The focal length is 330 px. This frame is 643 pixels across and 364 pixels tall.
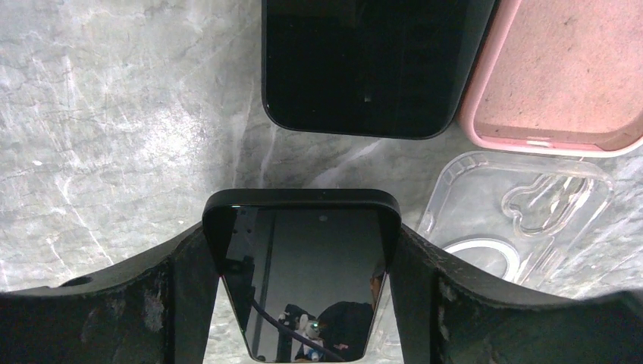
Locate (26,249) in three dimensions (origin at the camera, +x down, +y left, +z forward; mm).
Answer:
(32, 142, 156)

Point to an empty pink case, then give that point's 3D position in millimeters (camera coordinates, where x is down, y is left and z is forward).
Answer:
(557, 76), at (-39, -86, 117)

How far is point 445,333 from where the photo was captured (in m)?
0.077

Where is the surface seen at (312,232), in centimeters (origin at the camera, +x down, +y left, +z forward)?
(1.8, 0.3, 12.0)

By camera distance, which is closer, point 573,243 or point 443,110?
point 443,110

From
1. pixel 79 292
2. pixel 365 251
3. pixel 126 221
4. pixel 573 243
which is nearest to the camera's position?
pixel 79 292

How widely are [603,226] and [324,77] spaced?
0.165 metres

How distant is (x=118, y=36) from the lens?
4.16 inches

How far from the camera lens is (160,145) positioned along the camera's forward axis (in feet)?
0.421

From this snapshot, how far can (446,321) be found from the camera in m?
0.076

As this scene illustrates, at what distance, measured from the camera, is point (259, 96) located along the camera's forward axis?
119 mm

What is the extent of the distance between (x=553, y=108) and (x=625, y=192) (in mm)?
72

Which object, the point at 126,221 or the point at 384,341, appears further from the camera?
the point at 384,341

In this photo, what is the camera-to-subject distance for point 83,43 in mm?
106

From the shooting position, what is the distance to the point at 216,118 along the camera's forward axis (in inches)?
4.85

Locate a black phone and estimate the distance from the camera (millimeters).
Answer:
[302,273], 135 millimeters

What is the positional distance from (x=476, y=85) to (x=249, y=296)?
0.123m

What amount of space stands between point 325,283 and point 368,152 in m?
0.058

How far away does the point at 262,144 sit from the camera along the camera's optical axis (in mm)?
130
